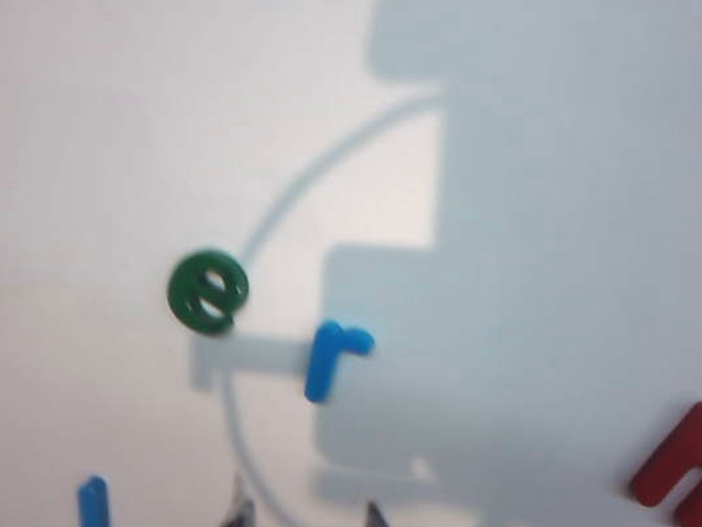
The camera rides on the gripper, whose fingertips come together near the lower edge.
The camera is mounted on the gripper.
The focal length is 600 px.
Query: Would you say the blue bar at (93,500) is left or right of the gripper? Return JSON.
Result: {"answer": "left"}
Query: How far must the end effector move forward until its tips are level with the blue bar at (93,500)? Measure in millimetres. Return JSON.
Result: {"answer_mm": 65}
